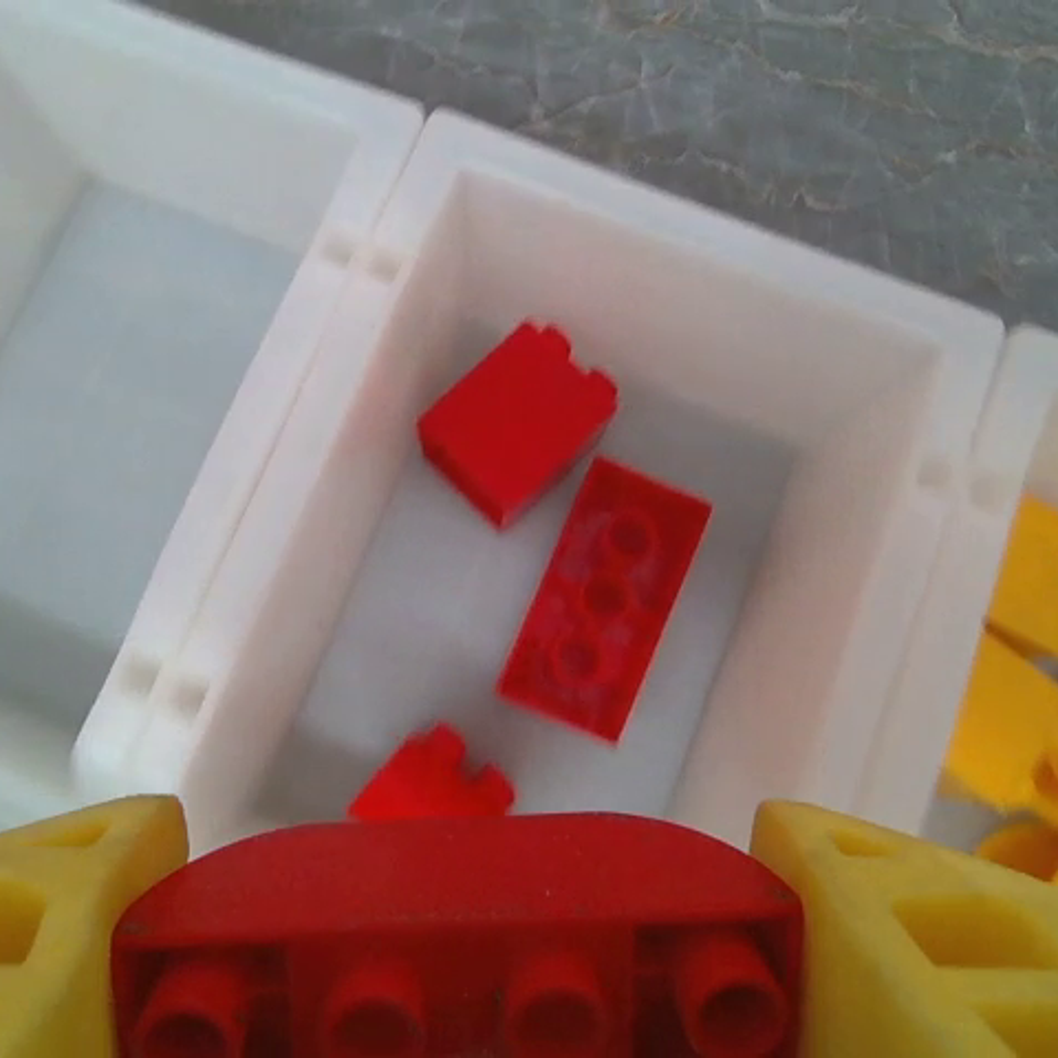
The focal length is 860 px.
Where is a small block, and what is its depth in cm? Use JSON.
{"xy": [519, 422], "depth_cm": 20.6}
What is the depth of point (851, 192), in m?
0.255
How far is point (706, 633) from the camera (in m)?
0.230
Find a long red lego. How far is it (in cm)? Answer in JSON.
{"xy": [459, 929], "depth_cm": 6.6}
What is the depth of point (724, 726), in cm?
20.7
